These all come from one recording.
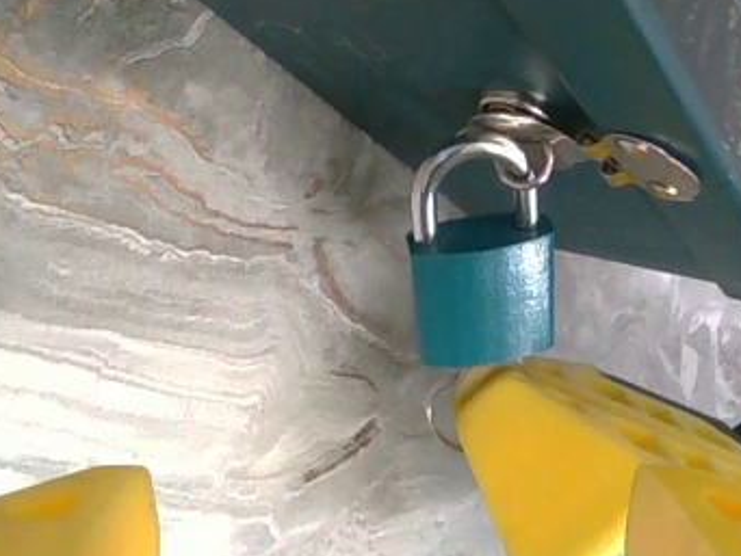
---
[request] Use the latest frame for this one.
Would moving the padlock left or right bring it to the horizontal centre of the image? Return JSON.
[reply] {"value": "left"}
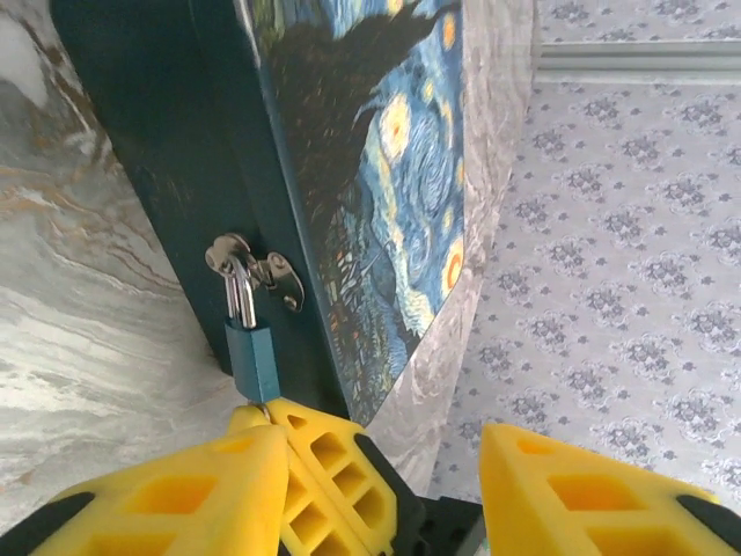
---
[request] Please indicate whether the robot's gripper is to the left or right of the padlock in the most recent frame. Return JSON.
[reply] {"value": "right"}
